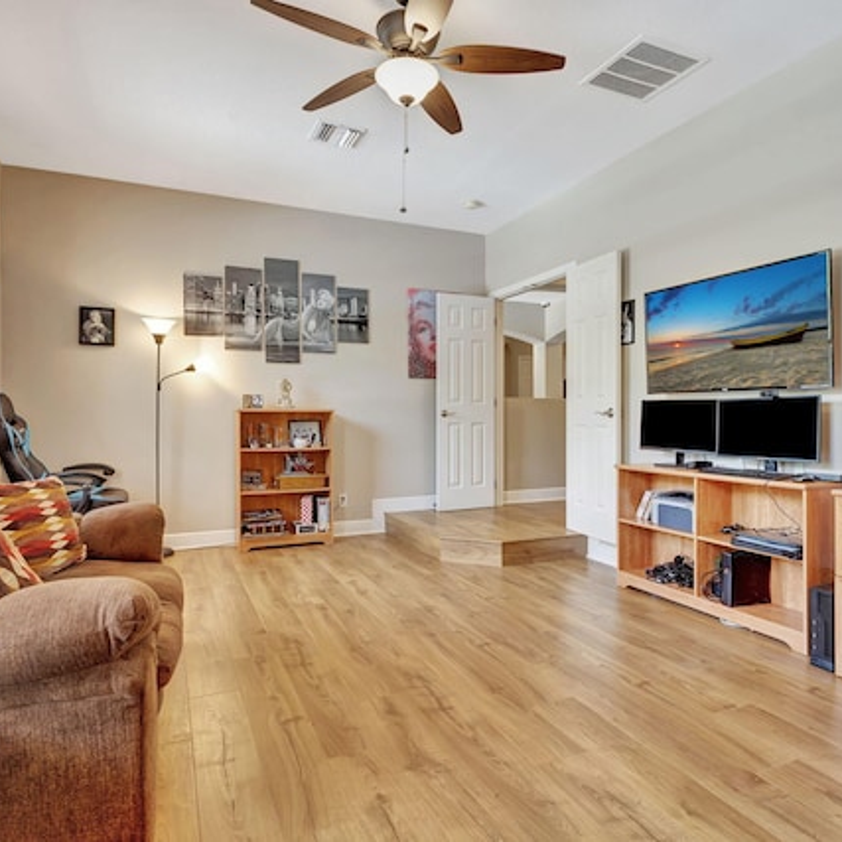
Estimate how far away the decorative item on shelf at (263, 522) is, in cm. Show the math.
Opposite edges: (241, 523), (286, 521)
Physical span ~ 37.9 cm
Span in the image = sqrt((286 - 241)**2 + (523 - 521)**2) = 45 px
Focal length ~ 590 px
Depth = focal length * physical span / span in the image = 590 * 37.9 / 45 = 496.9 cm
